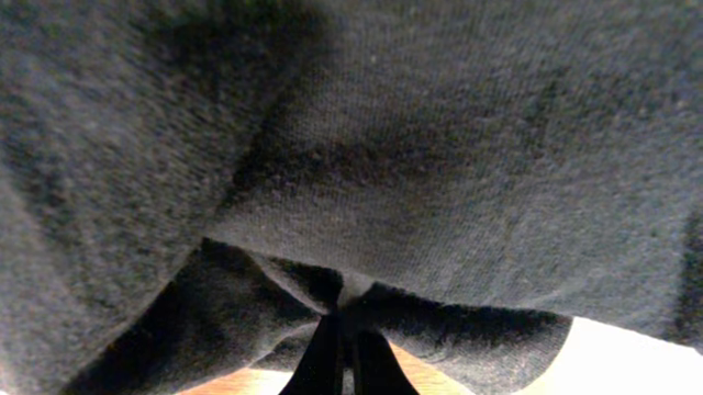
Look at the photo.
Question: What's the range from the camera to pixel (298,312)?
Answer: 9.5cm

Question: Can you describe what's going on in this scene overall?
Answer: Dark grey cloth fills most of the view, bunched and folded close to the camera. The black tips of a gripper reach in at the bottom edge, where the cloth gathers. A bright white and orange-tan surface shows beneath it.

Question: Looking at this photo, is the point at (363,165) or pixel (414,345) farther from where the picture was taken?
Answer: pixel (414,345)

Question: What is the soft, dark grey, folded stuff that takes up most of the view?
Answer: Fabric, possibly a garment

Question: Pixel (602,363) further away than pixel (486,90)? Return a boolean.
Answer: true

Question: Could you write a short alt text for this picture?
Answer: A close-up of dark grey fabric with folds above a gripper's black tips.

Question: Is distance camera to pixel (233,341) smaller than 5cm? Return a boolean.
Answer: false

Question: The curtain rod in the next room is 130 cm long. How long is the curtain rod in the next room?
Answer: 130 cm

